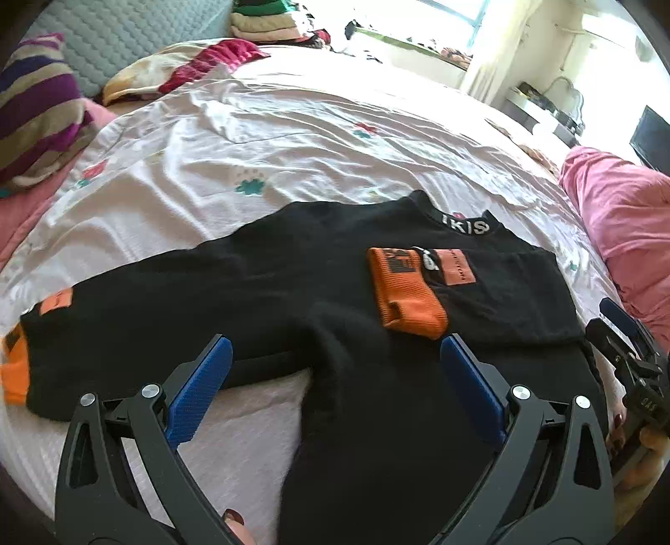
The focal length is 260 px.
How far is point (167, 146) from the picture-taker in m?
0.268

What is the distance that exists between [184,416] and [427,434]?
157 mm

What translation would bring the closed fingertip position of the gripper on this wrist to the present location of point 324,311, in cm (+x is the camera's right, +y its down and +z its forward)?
(-0.7, -0.4, 4.7)

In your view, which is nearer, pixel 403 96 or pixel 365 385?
pixel 365 385

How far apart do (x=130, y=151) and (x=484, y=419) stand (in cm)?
48.2

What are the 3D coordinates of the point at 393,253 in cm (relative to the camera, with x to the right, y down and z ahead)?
(5.5, -1.2, 23.5)

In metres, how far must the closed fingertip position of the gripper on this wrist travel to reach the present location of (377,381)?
0.063

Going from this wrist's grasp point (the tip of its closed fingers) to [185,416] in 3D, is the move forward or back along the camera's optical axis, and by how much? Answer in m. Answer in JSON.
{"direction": "back", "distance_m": 0.066}

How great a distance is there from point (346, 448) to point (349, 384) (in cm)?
4.4

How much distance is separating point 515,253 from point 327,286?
28.9 centimetres

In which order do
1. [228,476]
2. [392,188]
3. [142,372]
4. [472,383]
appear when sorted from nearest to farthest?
[472,383] < [228,476] < [142,372] < [392,188]

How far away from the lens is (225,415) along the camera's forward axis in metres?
0.135

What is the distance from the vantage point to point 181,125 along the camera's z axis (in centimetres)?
32.1

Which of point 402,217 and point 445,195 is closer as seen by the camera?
point 402,217

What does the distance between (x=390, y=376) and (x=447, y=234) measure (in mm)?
199

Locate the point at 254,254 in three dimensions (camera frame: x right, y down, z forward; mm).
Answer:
(-68, -11, 211)

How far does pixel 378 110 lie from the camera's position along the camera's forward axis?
1.673ft

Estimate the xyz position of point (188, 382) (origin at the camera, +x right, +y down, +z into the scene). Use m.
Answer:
(-0.051, 0.040, 0.073)

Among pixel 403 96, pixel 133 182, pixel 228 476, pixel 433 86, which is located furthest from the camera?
pixel 433 86

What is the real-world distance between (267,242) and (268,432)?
0.153 m

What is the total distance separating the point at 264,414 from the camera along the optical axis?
0.143 m

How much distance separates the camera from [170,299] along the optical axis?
172 millimetres

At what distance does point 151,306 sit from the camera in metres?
0.163

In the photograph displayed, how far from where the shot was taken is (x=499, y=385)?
0.069 meters

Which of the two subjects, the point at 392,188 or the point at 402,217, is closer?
the point at 402,217

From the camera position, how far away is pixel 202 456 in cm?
11.3

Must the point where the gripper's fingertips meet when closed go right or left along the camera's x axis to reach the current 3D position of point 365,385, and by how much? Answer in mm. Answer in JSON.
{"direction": "right", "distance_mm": 21}
